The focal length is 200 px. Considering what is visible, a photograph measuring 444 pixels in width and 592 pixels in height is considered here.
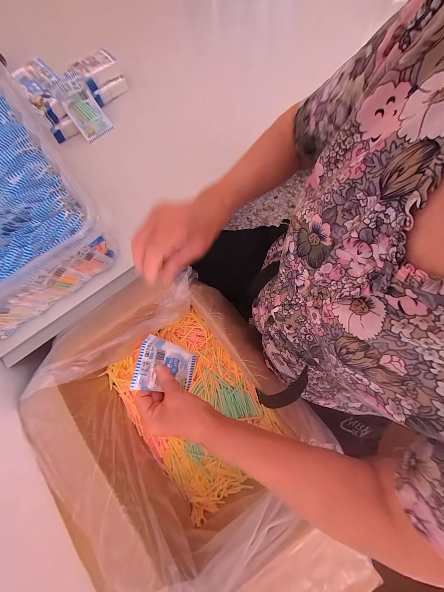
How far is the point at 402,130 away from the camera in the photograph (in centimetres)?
14.8

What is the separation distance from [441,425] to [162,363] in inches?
12.14

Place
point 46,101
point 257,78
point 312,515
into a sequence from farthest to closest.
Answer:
1. point 257,78
2. point 46,101
3. point 312,515

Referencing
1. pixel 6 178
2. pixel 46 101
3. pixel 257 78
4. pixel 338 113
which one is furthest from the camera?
pixel 257 78

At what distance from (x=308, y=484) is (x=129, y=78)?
0.818 meters

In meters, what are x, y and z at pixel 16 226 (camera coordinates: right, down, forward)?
(-0.290, -0.097, 0.282)

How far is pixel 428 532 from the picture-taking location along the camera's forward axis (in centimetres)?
15.6

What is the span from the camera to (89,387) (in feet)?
1.255

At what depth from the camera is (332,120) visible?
23.4cm

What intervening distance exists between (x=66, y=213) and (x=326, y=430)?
0.523 m

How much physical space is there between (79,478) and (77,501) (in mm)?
33

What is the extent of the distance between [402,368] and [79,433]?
0.418 metres

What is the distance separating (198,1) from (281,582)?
1.215m

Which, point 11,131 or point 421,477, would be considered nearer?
point 421,477

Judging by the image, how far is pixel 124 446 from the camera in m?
0.372

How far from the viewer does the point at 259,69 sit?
3.302 feet

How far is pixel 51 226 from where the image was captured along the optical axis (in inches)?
11.01

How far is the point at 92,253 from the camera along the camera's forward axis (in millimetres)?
305

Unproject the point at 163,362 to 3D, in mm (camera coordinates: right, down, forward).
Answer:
(-94, 106, 319)

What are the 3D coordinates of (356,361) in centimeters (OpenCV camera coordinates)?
(13.1, 6.4, 19.4)

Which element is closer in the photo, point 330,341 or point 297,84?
point 330,341

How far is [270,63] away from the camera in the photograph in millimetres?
1047

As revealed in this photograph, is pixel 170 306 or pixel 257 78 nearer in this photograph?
pixel 170 306
